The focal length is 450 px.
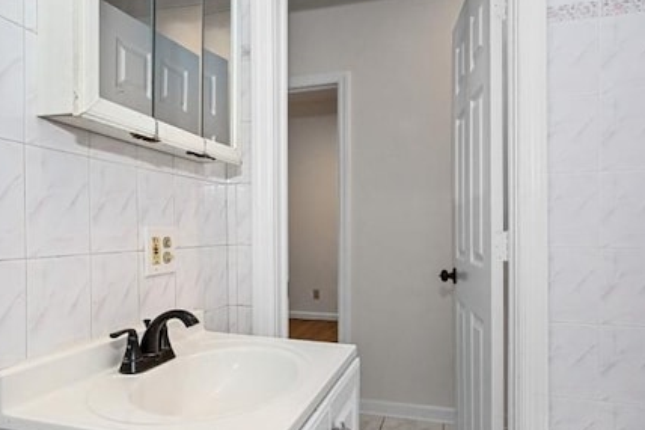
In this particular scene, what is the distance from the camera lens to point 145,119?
3.32ft

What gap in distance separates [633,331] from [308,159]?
4.29m

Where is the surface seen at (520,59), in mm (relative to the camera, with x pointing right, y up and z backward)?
(577, 451, -1336)

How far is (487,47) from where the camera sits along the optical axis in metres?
1.53

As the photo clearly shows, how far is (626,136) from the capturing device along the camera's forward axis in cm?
128

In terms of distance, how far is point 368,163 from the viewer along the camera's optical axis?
2.71 meters

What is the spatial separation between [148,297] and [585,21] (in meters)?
1.43

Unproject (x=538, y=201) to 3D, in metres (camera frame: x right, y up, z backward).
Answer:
(0.63, 0.04, -1.32)

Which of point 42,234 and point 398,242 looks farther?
point 398,242

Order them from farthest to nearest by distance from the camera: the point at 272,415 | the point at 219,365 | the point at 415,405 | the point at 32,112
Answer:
the point at 415,405, the point at 219,365, the point at 32,112, the point at 272,415

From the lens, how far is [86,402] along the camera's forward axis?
76cm

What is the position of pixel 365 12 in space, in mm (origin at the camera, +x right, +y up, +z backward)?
(253, 1198, -2716)

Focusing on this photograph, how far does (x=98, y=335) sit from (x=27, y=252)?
0.26m

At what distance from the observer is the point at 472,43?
1748 millimetres

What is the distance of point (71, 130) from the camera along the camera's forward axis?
92cm

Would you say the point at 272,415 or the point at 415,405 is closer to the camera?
the point at 272,415

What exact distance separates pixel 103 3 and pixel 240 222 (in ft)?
2.58

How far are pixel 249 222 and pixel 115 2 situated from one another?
0.77 metres

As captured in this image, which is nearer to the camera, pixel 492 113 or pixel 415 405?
pixel 492 113

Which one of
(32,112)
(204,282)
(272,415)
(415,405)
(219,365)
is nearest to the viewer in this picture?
(272,415)

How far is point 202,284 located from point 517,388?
1004 millimetres

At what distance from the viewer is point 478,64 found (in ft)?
5.43

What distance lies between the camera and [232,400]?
3.51 ft
